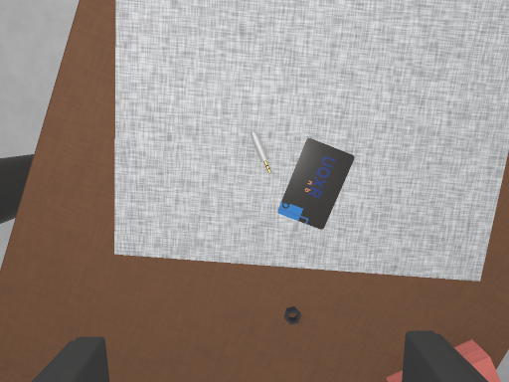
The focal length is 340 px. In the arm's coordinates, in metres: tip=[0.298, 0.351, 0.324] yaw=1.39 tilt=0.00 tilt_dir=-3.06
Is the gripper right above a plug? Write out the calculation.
Plug: at (260, 149)
Where the gripper would land: (253, 194)
Gap right in the image: about 0.008 m
Gap up in the image: about 0.049 m
Image right, in the arm's axes = (cos(yaw), sin(yaw)) = (cos(1.39), sin(1.39)) = (0.180, 0.984)
Image up, in the arm's axes = (-sin(yaw), cos(yaw)) = (-0.984, 0.180)
Move = gap right * image right + gap up * image up = 0.008 * (0.180, 0.984) + 0.049 * (-0.984, 0.180) = (-0.047, 0.017) m
Target = tip + move = (0.298, 0.351) + (-0.047, 0.017) = (0.251, 0.368) m
Length of the move = sqrt((-0.047)^2 + 0.017^2) = 0.050 m
Lined up (within 0.02 m)? 0.050 >= 0.02, so no
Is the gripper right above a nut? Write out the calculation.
Nut: at (295, 317)
Where the gripper would land: (253, 194)
Gap right in the image: about 0.046 m
Gap up in the image: about -0.141 m
Image right, in the arm's axes = (cos(yaw), sin(yaw)) = (cos(1.39), sin(1.39)) = (0.180, 0.984)
Image up, in the arm's axes = (-sin(yaw), cos(yaw)) = (-0.984, 0.180)
Move = gap right * image right + gap up * image up = 0.046 * (0.180, 0.984) + (-0.141) * (-0.984, 0.180) = (0.147, 0.020) m
Target = tip + move = (0.298, 0.351) + (0.147, 0.020) = (0.445, 0.371) m
Length of the move = sqrt(0.147^2 + 0.020^2) = 0.148 m
Lined up (within 0.02 m)? 0.148 >= 0.02, so no
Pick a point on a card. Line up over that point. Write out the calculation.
Card: at (315, 183)
Where the gripper would land: (253, 194)
Gap right in the image: about 0.066 m
Gap up in the image: about 0.012 m
Image right, in the arm's axes = (cos(yaw), sin(yaw)) = (cos(1.39), sin(1.39)) = (0.180, 0.984)
Image up, in the arm's axes = (-sin(yaw), cos(yaw)) = (-0.984, 0.180)
Move = gap right * image right + gap up * image up = 0.066 * (0.180, 0.984) + 0.012 * (-0.984, 0.180) = (0.000, 0.067) m
Target = tip + move = (0.298, 0.351) + (0.000, 0.067) = (0.298, 0.418) m
Length of the move = sqrt(0.000^2 + 0.067^2) = 0.067 m
Lined up already (within 0.02 m)? 0.067 >= 0.02, so no
